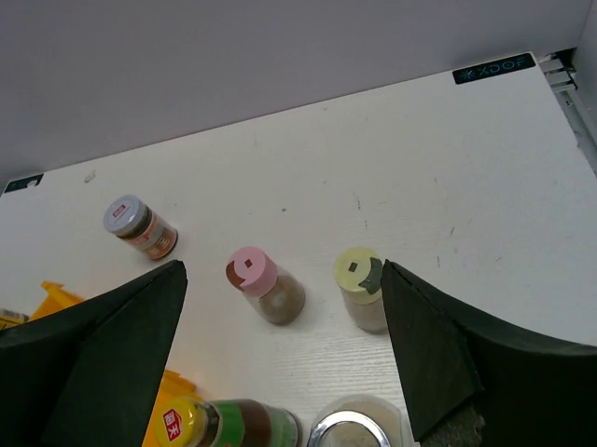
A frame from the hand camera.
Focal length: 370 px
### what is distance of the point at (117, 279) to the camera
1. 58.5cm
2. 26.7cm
1. 58.5cm

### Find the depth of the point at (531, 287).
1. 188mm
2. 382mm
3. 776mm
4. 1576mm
2. 382mm

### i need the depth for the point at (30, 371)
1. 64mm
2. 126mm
1. 64mm

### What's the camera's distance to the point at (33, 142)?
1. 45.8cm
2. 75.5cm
2. 75.5cm

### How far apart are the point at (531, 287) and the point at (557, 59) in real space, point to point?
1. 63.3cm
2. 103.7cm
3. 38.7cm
3. 38.7cm

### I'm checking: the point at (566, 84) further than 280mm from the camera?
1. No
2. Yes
2. Yes

